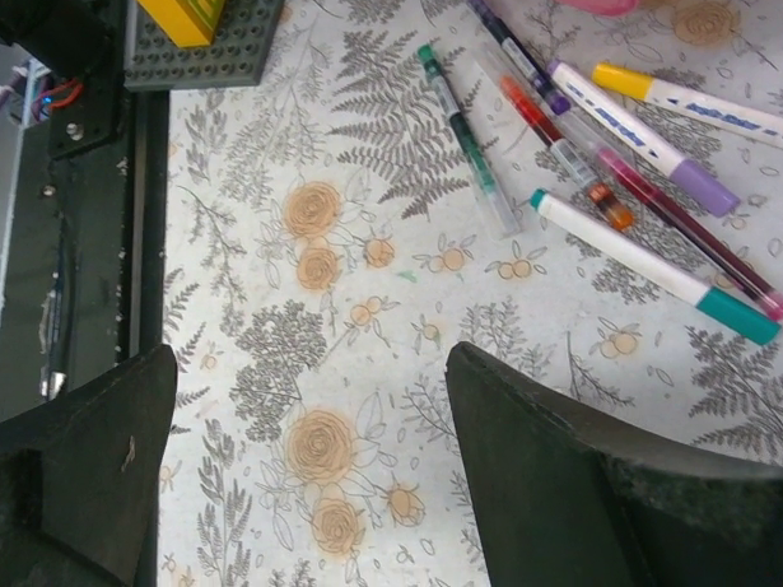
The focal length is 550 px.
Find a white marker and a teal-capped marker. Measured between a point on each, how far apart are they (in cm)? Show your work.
White marker: at (680, 169), depth: about 26.7 cm
Teal-capped marker: at (688, 288), depth: about 25.2 cm
Difference across the image: about 5.8 cm
Depth difference = 26.7 - 25.2 = 1.5 cm
Distance = sqrt(difference across the image^2 + depth difference^2) = sqrt(5.8^2 + 1.5^2) = 6.0 cm
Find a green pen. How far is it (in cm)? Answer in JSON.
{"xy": [504, 224], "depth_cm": 29.7}
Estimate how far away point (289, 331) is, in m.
0.336
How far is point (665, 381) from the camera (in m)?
0.251
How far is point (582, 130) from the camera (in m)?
0.293
